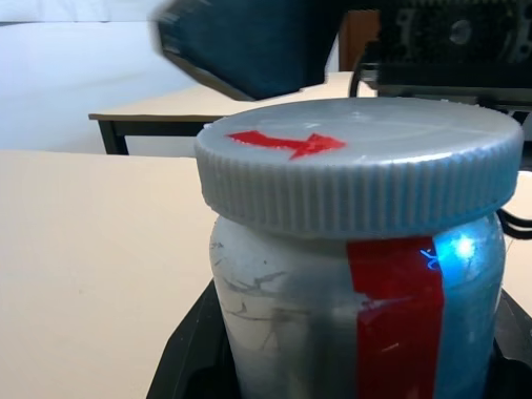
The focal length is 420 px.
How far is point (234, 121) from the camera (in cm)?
8.7
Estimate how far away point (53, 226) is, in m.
0.45
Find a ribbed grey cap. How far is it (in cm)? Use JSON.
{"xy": [361, 164], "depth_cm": 5.9}
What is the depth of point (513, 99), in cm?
12.5
